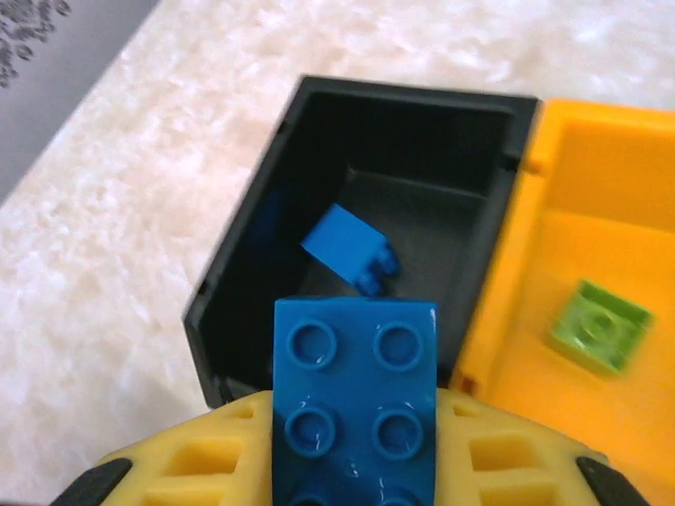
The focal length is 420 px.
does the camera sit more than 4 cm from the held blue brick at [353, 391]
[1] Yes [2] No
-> [1]
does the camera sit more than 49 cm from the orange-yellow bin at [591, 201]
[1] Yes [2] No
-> [2]
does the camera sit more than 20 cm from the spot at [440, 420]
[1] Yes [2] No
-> [2]
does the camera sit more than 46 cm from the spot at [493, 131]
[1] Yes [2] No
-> [2]
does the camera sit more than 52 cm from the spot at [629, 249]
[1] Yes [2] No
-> [2]
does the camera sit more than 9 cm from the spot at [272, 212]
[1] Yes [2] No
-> [1]
